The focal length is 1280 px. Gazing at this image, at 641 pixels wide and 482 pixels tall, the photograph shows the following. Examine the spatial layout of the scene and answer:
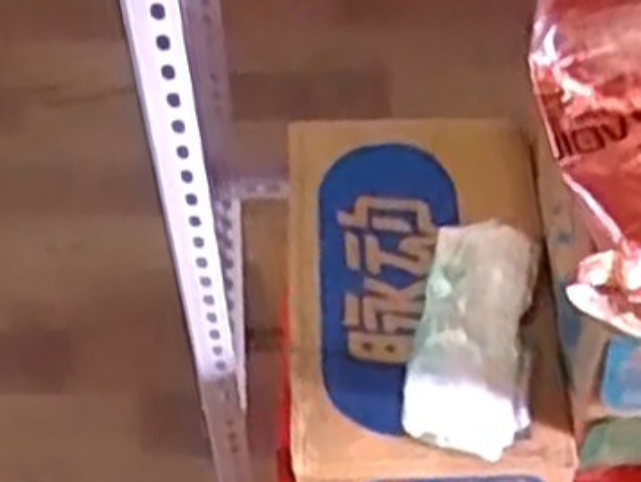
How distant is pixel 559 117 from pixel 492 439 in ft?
0.842

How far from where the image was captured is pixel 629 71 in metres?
0.978

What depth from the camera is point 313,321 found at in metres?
1.087

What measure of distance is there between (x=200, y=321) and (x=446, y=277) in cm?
21.7

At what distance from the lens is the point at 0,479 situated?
1.494m

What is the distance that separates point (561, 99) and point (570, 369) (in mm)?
222

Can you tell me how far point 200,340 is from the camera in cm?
103.9

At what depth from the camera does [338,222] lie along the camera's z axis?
1145 millimetres

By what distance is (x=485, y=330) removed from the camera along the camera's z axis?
1063 millimetres

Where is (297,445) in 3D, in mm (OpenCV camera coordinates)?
(-19, 164, 1023)

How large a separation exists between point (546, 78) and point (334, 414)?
312mm

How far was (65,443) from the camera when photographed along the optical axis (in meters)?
1.516

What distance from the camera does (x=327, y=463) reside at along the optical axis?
39.51 inches

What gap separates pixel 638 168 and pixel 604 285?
0.105m

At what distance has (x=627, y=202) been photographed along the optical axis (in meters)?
0.899

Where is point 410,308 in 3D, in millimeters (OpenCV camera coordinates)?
(77, 58, 1089)

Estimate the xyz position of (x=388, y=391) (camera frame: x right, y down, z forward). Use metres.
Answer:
(0.056, 0.123, 1.043)
